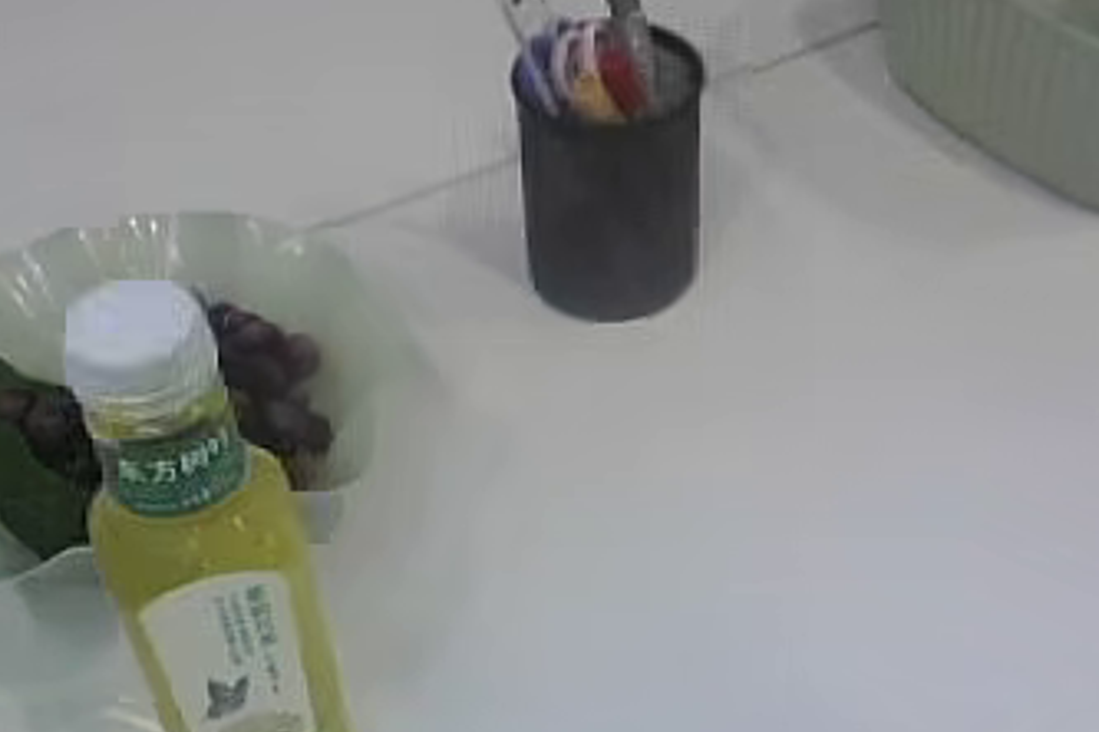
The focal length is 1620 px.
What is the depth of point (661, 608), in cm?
62.4
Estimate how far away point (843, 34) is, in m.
0.90
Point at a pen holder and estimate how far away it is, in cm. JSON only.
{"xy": [612, 192], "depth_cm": 69.3}
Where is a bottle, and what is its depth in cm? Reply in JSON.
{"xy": [199, 539], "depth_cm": 47.3}
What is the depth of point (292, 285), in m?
0.72
